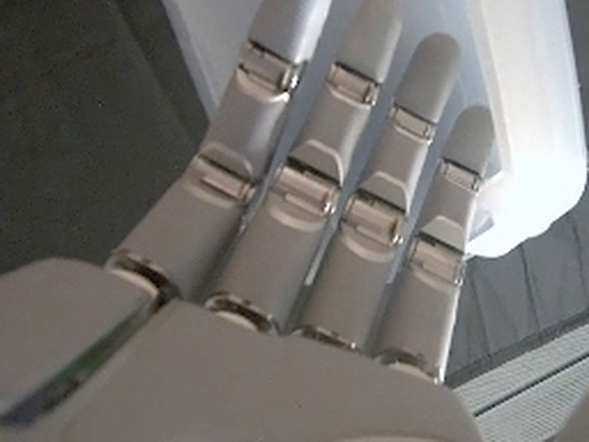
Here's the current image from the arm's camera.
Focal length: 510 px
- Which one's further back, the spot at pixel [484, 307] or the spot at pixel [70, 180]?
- The spot at pixel [484, 307].
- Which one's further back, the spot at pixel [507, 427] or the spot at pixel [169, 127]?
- The spot at pixel [507, 427].
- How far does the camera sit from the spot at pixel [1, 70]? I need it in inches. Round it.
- 24 inches.
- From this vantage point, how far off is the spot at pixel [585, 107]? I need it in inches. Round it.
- 28 inches.
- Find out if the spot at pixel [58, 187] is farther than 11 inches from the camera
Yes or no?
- Yes.
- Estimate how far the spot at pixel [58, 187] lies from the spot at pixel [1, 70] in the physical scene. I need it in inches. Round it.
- 5 inches.
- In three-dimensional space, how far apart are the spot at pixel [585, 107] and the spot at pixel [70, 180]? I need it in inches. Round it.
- 28 inches.
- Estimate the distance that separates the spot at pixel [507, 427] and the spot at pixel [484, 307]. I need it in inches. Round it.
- 35 inches.
